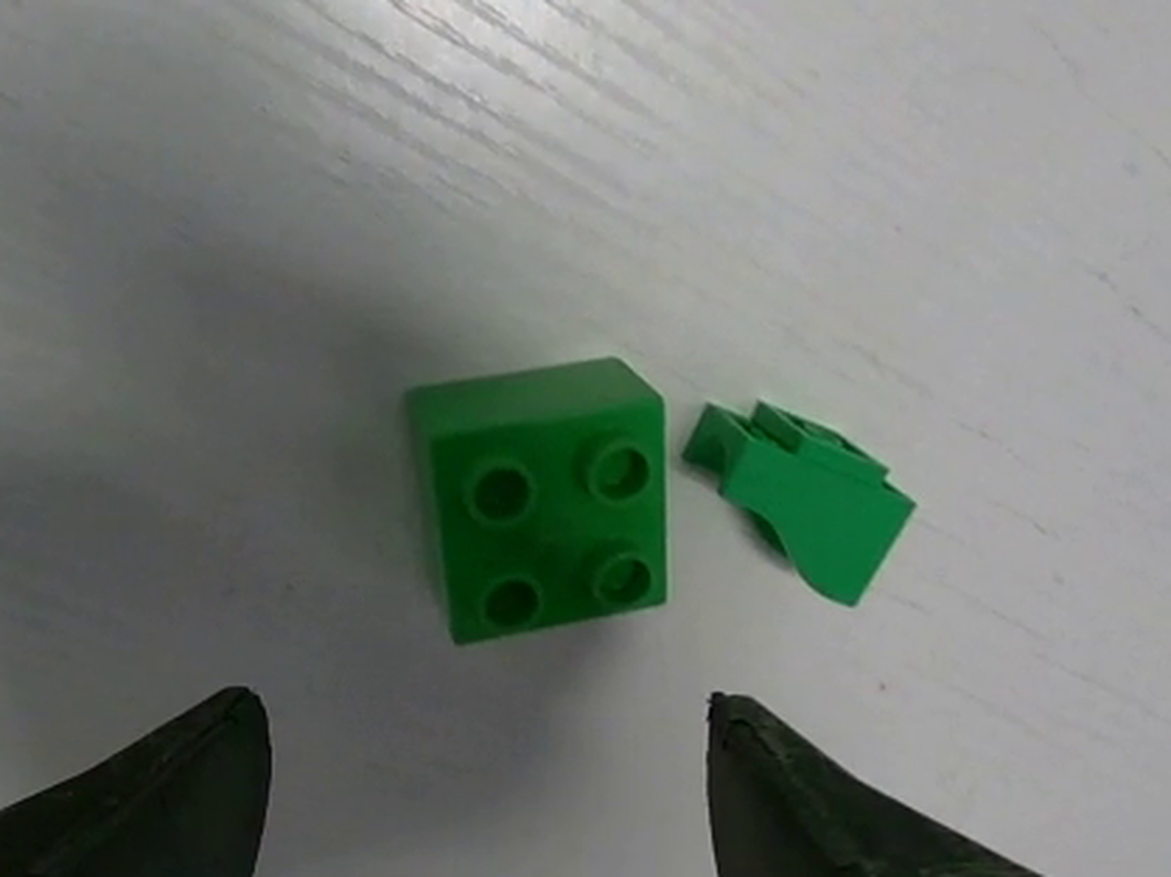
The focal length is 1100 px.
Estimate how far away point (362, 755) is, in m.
0.180
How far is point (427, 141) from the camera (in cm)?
14.0
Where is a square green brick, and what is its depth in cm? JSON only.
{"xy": [539, 500], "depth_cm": 14.4}
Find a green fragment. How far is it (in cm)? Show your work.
Pixel: (802, 500)
Edges: (733, 413), (882, 561)
Size in pixels = sqrt((882 - 733)**2 + (561 - 413)**2) = 210 px
Actual size ~ 3.2 cm
Depth = focal length * actual size / size in pixels = 1100 * 3.2 / 210 = 16.8 cm
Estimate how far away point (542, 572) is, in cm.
14.9
